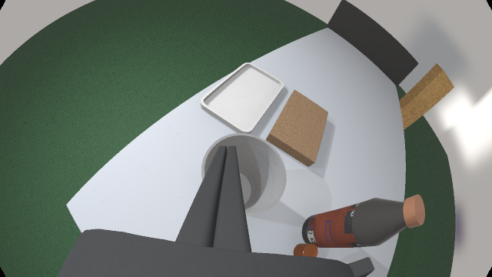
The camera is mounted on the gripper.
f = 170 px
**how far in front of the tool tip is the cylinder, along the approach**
~0.9 cm

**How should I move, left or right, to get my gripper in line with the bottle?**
right

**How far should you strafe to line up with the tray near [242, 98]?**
right: 0.8 cm

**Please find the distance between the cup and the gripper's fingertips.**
~12.7 cm

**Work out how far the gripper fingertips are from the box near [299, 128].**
~22.3 cm

